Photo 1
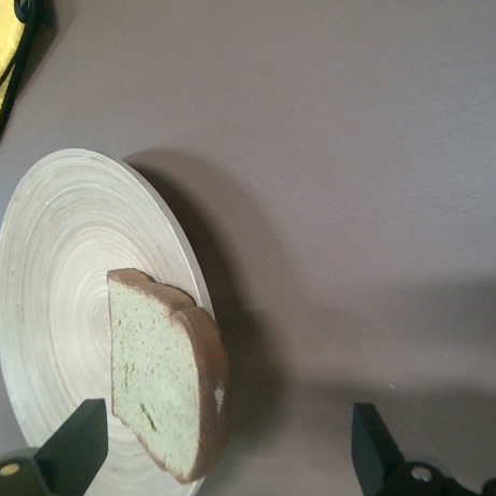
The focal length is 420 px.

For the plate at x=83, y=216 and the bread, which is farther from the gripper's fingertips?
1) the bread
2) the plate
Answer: 2
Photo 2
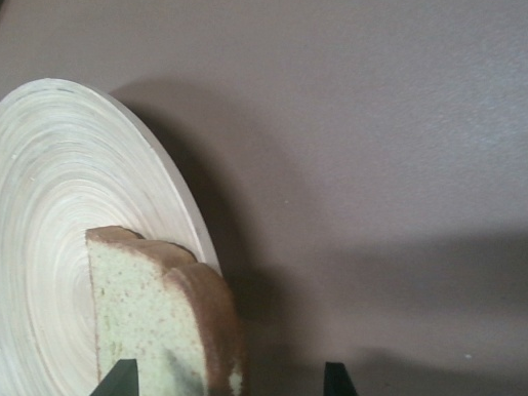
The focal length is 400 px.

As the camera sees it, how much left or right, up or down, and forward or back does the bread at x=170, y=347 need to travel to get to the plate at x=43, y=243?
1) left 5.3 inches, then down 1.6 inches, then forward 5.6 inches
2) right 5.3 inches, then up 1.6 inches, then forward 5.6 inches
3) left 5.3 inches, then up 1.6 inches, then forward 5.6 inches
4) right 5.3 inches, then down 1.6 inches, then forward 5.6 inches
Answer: 3
